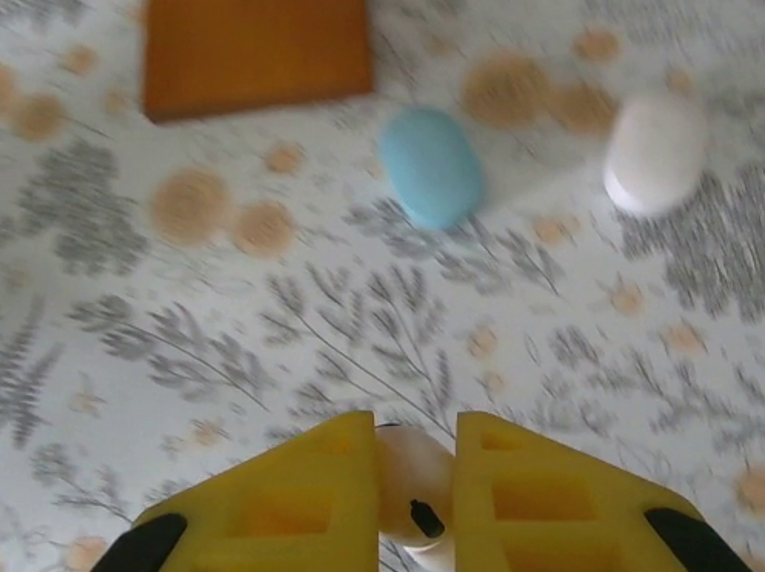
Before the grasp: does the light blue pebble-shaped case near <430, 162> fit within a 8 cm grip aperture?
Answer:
yes
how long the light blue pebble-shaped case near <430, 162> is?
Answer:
It measures roughly 5.9 cm.
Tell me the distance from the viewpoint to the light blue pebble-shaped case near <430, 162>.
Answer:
27.4 cm or so.
